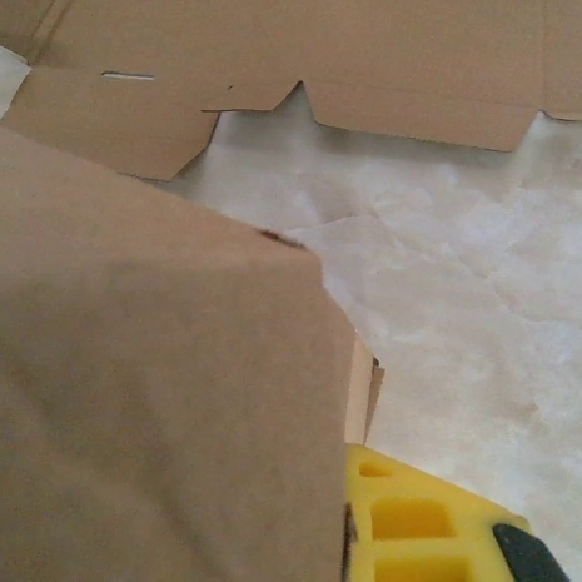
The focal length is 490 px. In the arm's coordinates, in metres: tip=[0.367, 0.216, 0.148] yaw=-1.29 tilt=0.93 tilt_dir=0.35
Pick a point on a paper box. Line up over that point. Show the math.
Paper box: pixel (441, 61)
Where the gripper would land: (353, 510)
Gap right in the picture ~ 0.067 m
Gap up in the picture ~ 0.268 m
Picture right, in the arm's axes = (cos(yaw), sin(yaw)) = (cos(-1.29), sin(-1.29)) = (0.277, -0.961)
Picture up, in the arm's axes = (-sin(yaw), cos(yaw)) = (0.961, 0.277)
Move = gap right * picture right + gap up * picture up = 0.067 * (0.277, -0.961) + 0.268 * (0.961, 0.277) = (0.276, 0.010) m
New position = tip + move = (0.367, 0.216) + (0.276, 0.010) = (0.643, 0.226) m
Distance to move = sqrt(0.276**2 + 0.010**2) = 0.276 m
Lined up already (within 0.02 m)? 0.276 >= 0.02, so no
